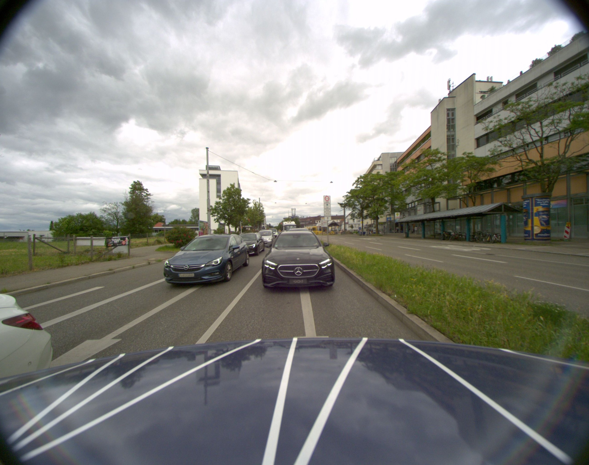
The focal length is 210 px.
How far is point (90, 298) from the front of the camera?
5572 mm

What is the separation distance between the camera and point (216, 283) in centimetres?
569

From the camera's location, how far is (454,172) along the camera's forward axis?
26.3 meters

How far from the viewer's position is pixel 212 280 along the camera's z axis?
5.66 meters

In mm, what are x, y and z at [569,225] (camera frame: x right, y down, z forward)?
(24242, -828, 18287)

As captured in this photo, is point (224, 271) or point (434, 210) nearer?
point (224, 271)

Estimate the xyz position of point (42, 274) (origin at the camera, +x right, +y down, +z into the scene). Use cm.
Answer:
(-977, 153, 797)

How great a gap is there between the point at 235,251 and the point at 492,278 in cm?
890

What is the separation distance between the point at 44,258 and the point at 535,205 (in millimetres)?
34696

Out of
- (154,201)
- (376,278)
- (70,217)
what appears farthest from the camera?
(154,201)

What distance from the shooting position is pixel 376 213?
128 ft

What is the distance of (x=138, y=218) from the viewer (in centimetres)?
4867

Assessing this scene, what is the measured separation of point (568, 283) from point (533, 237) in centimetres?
1510

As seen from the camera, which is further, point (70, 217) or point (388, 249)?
point (70, 217)

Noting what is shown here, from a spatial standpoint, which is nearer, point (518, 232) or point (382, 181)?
point (518, 232)

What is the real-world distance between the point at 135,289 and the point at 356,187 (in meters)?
43.0

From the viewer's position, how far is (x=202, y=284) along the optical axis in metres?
5.45

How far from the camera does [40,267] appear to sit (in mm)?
9004

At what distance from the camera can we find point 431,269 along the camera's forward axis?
28.4 feet

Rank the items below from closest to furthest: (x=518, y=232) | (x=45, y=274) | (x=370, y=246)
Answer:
(x=45, y=274) → (x=370, y=246) → (x=518, y=232)

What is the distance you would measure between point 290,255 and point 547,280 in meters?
8.71

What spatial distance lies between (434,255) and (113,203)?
60855mm

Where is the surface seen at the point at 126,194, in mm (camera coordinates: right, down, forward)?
(-39965, -9543, 48702)
